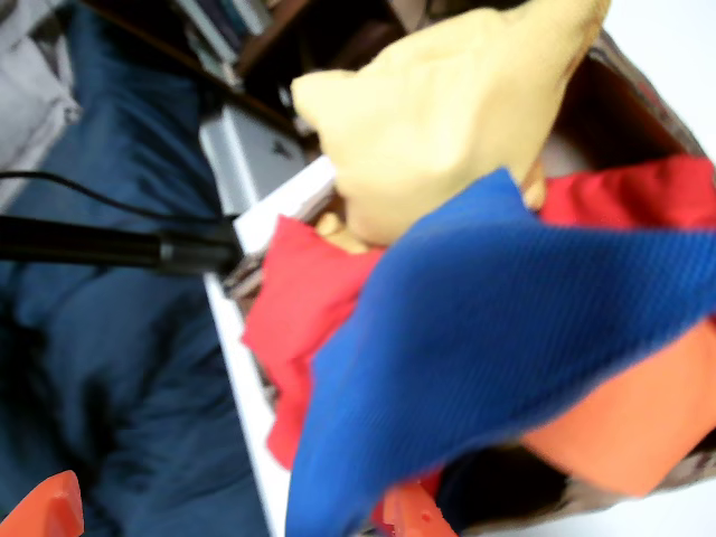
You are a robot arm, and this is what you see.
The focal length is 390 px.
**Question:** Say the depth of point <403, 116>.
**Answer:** Around 13.4 centimetres

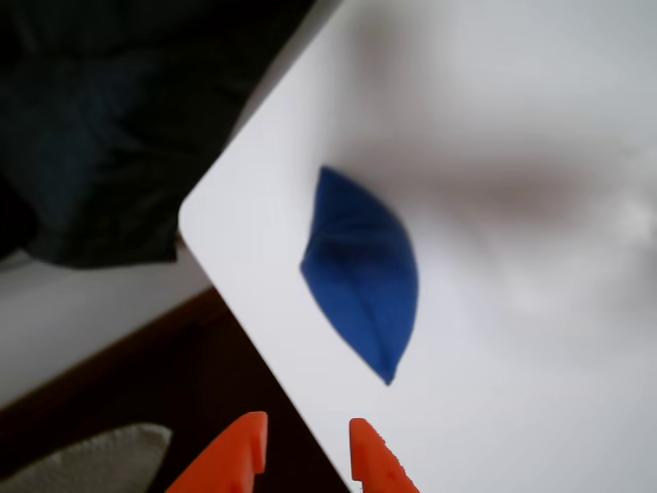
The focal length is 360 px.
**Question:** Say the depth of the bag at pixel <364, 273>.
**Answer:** Around 23.3 centimetres

